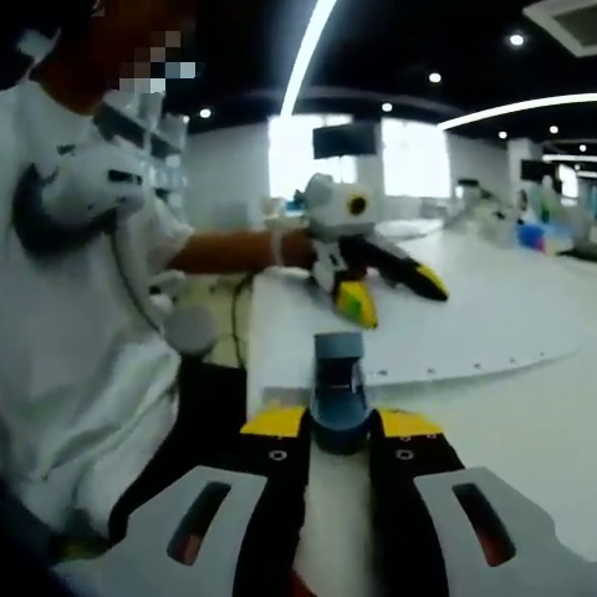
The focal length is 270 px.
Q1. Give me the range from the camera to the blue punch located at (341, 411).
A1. 108 millimeters or so.

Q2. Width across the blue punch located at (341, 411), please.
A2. My estimate is 25 millimeters.

